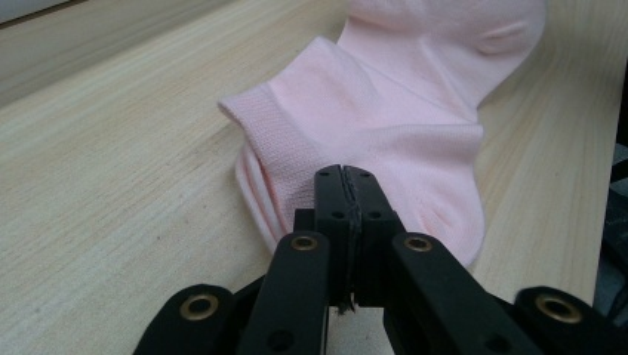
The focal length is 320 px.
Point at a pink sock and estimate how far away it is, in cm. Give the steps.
Position in the image: (368, 107)
Opposite edges: (223, 110), (482, 130)
Apparent size = √((482 - 223)² + (130 - 110)²) = 260 px
Physical size ≈ 9.6 cm
Distance from the camera = focal length × physical size / apparent size = 320 × 9.6 / 260 = 11.8 cm
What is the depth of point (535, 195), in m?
0.14
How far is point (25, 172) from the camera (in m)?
0.11
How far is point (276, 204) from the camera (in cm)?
9.9
